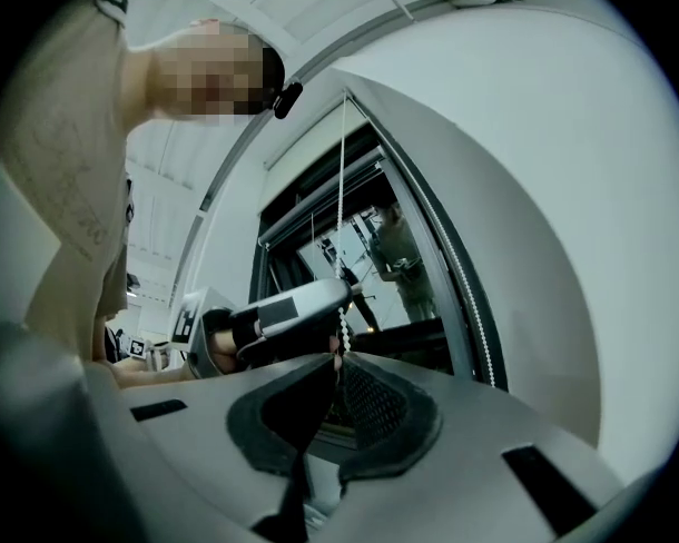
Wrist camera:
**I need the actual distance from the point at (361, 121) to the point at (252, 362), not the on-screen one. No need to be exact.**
33 inches

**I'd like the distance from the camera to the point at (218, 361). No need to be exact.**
5 inches

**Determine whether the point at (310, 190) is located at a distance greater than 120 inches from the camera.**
no

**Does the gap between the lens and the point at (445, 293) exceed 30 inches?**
no

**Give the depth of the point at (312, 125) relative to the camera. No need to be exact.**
34 inches

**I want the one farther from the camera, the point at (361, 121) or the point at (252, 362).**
the point at (361, 121)

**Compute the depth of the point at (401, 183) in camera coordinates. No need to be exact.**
17 inches

